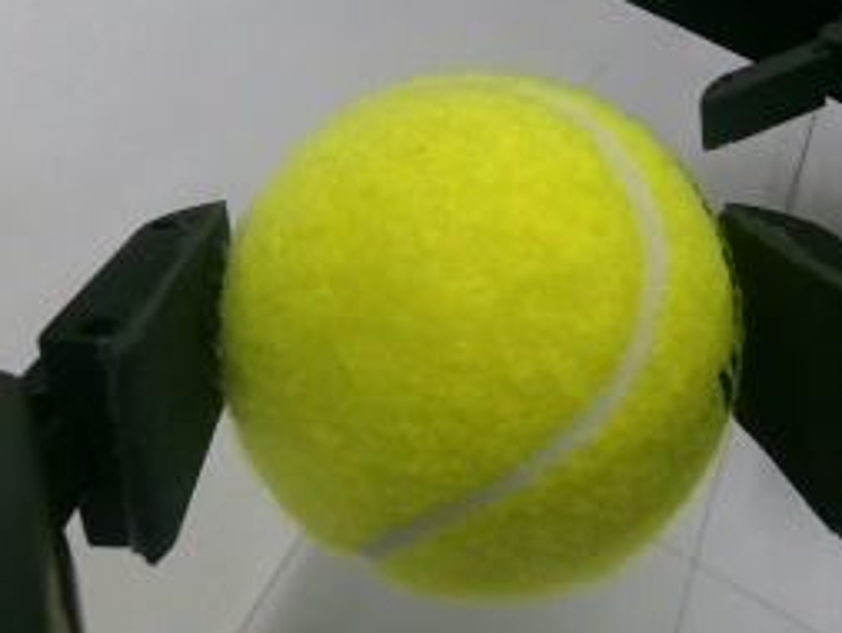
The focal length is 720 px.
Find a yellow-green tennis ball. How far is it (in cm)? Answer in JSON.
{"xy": [477, 334], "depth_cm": 7.9}
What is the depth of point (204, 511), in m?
0.169
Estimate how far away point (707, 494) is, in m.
0.205
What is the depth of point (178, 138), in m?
0.232
